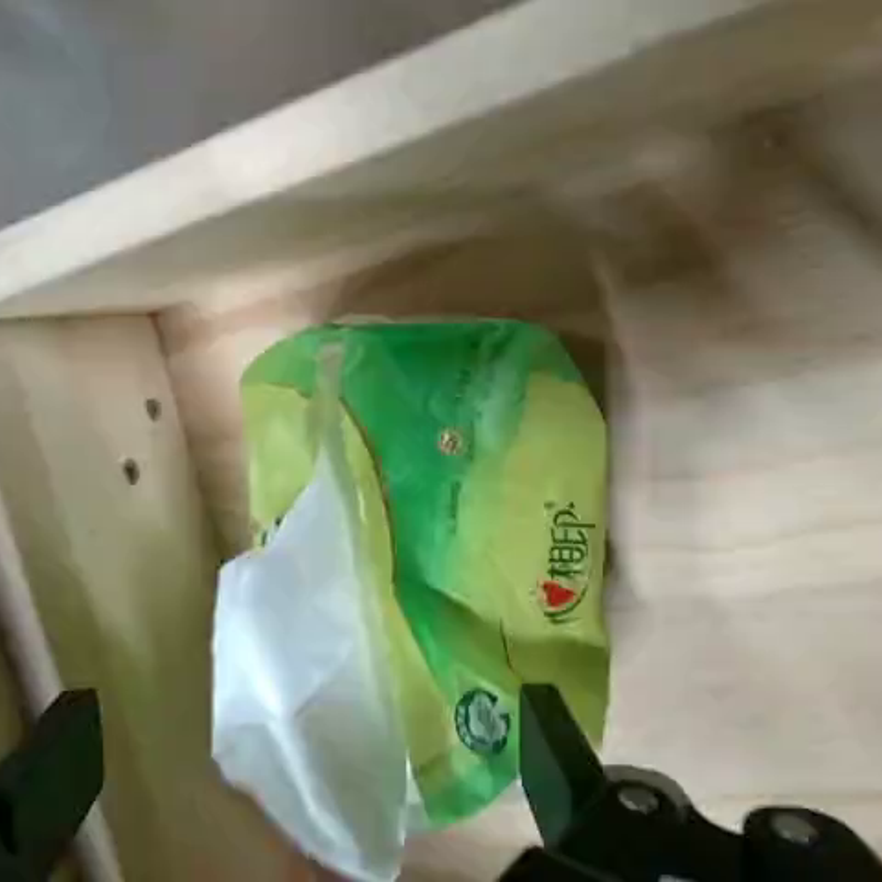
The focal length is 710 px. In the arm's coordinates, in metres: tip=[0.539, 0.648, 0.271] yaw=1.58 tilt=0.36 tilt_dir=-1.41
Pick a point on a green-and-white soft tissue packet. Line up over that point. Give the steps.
Green-and-white soft tissue packet: pixel (427, 550)
Going straight down, the gripper lands at: (316, 693)
Error right in the image ≈ 0.017 m
Error up in the image ≈ 0.027 m
Image right, in the arm's axes = (cos(yaw), sin(yaw)) = (cos(1.58), sin(1.58)) = (-0.009, 1.000)
Image up, in the arm's axes = (-sin(yaw), cos(yaw)) = (-1.000, -0.009)
Move = error right · image right + error up · image up = 0.017 · (-0.009, 1.000) + 0.027 · (-1.000, -0.009) = (-0.027, 0.017) m
Goal = tip + move = (0.539, 0.648) + (-0.027, 0.017) = (0.512, 0.665) m
Length of the move = √((-0.027)² + 0.017²) = 0.032 m
Lined up before moving (within 0.02 m)? 0.032 ≥ 0.02, so no
